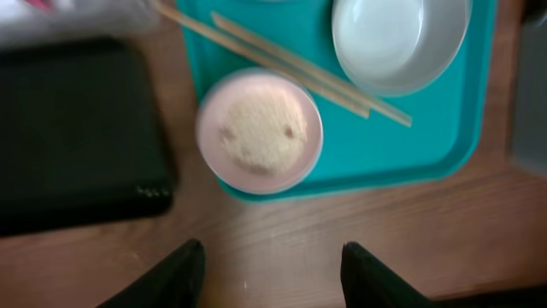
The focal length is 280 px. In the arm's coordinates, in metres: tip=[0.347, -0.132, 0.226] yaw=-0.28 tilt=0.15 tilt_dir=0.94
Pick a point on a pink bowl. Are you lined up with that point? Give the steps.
Pink bowl: at (253, 183)
Spot straight below the gripper: (263, 124)
Gap right in the picture ≈ -0.012 m
Gap up in the picture ≈ -0.061 m
Picture right, in the arm's axes = (cos(yaw), sin(yaw)) = (cos(-0.28), sin(-0.28)) = (0.961, -0.276)
Picture up, in the arm's axes = (-sin(yaw), cos(yaw)) = (0.276, 0.961)
Move = gap right × picture right + gap up × picture up = -0.012 × (0.961, -0.276) + (-0.061) × (0.276, 0.961) = (-0.028, -0.055) m
New position = tip + move = (0.347, -0.132) + (-0.028, -0.055) = (0.319, -0.187) m
Length of the move = √((-0.028)² + (-0.055)²) = 0.062 m
Lined up (within 0.02 m)? 0.062 ≥ 0.02, so no
